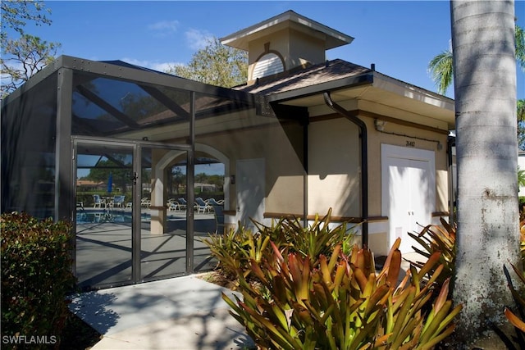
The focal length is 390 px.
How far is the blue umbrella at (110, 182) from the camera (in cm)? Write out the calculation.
Endpoints: (110, 173), (109, 193)
Real span ≈ 29.3 cm
Apparent span = √((110 - 109)² + (193 - 173)²) = 20 px
Depth = focal length · real span / apparent span = 390 · 29.3 / 20 = 571.4 cm
